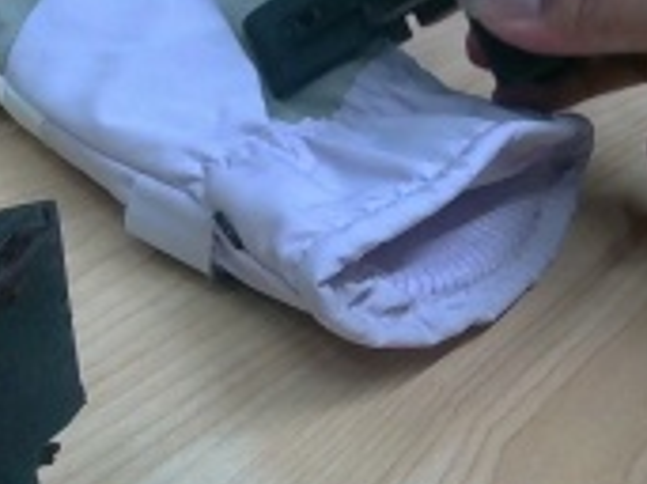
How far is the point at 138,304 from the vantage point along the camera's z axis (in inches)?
7.60

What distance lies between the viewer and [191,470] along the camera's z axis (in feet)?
0.515

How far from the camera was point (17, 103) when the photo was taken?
222 millimetres

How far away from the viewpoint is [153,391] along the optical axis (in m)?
0.172

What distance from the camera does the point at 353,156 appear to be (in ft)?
0.619

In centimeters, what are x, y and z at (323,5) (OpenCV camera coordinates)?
(0.0, -6.1, 21.0)

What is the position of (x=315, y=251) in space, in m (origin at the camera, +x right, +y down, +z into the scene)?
(-0.001, 0.002, 0.158)

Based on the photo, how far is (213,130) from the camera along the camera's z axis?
19.7 centimetres

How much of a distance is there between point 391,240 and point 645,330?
0.245 feet

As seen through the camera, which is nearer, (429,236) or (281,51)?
(429,236)

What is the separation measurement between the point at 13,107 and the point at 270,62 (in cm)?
6.9

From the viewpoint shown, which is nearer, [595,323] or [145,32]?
[595,323]

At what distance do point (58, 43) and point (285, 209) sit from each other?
9.5cm

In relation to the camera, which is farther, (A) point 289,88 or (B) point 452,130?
(A) point 289,88

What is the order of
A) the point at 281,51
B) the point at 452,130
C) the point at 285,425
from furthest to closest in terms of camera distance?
1. the point at 281,51
2. the point at 452,130
3. the point at 285,425

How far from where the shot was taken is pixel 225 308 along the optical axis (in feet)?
0.637

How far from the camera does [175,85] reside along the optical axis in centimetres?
20.9

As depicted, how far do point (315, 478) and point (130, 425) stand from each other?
0.124 feet

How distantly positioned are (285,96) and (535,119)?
67mm

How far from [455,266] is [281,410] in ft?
0.163

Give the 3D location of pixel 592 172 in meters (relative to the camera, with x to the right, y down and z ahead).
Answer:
(0.086, -0.022, 0.255)

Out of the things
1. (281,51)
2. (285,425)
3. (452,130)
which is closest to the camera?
(285,425)

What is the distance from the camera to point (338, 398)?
17.3cm
